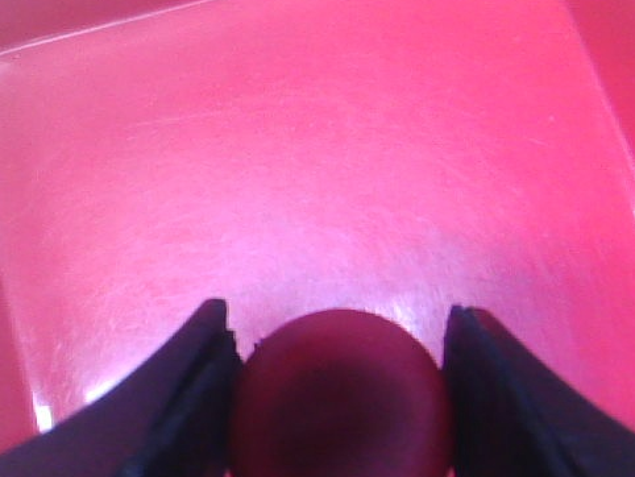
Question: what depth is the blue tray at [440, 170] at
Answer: not in frame

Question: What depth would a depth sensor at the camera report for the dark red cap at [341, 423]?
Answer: 12.1 centimeters

